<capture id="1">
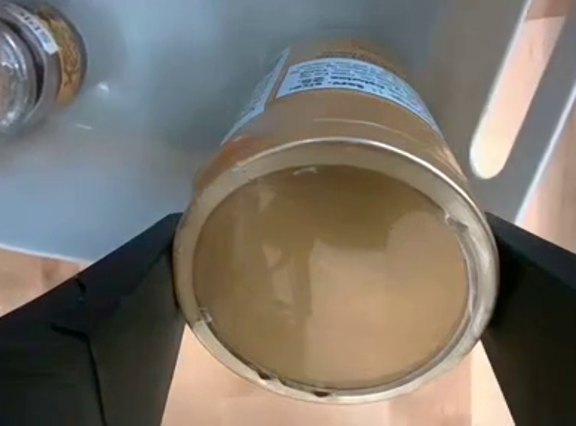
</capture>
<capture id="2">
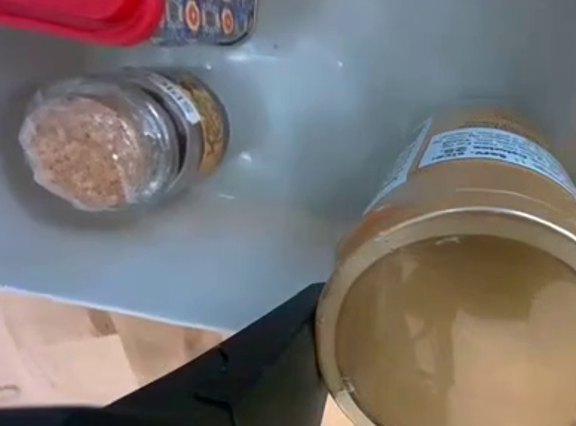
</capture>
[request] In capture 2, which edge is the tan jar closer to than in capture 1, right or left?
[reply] right
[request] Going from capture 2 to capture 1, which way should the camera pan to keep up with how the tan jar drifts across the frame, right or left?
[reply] left
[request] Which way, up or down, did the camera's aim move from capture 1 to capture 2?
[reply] up
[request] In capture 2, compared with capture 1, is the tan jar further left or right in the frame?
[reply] right
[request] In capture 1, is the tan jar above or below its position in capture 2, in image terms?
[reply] above
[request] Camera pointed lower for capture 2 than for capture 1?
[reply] no
